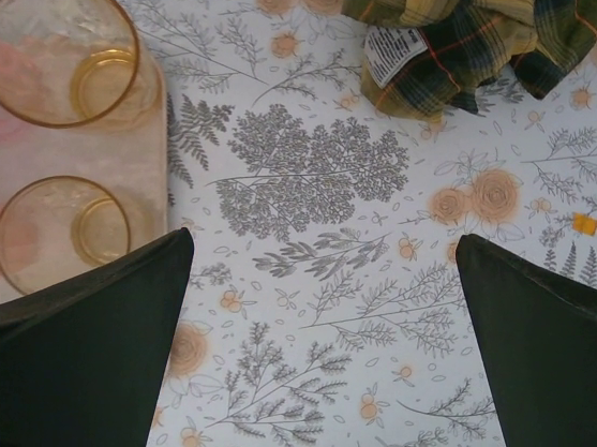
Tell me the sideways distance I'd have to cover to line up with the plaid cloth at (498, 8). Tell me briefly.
Probably 11.7 centimeters to the right.

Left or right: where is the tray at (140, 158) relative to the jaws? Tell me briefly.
Left, as far as I can tell.

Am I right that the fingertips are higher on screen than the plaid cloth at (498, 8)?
No.

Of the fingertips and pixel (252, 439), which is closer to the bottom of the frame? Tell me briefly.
Pixel (252, 439) is closer to the bottom edge than the fingertips.

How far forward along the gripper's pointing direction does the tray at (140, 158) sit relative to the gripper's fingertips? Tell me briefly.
Around 14.0 centimeters forward.

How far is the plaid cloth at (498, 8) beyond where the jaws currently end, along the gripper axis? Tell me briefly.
Looks like 19.8 centimeters.

